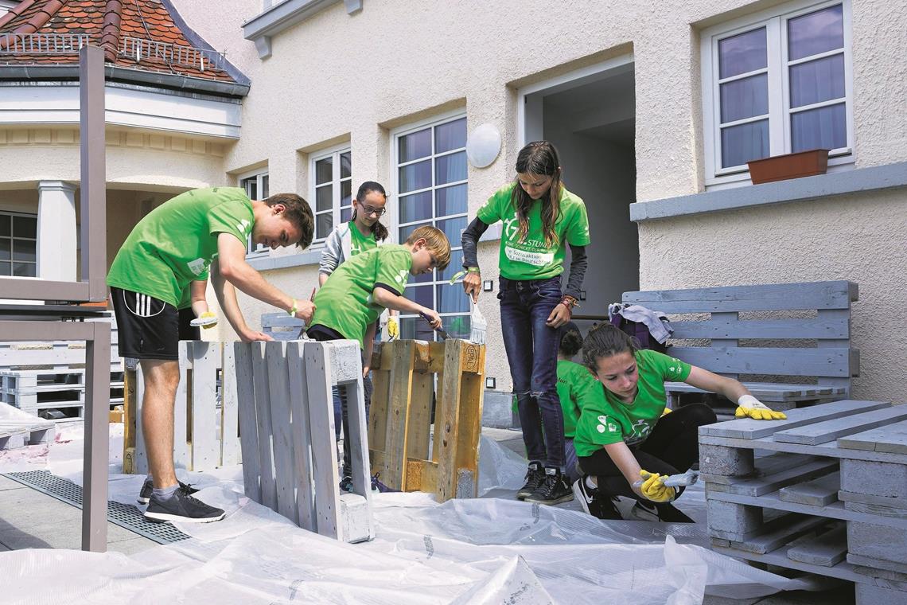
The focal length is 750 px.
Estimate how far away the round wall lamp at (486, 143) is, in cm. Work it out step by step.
Edge pixels: (484, 123), (483, 169)
Real size: about 40.2 cm
Apparent size = sqrt((484 - 483)^2 + (169 - 123)^2) = 46 px
Distance from the camera = focal length * real size / apparent size = 750 * 40.2 / 46 = 655.4 cm
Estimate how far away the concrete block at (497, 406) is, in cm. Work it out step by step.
Edge pixels: (499, 390), (499, 429)
Real size: about 33.4 cm
Apparent size = 429 - 390 = 39 px
Distance from the camera = focal length * real size / apparent size = 750 * 33.4 / 39 = 642.3 cm
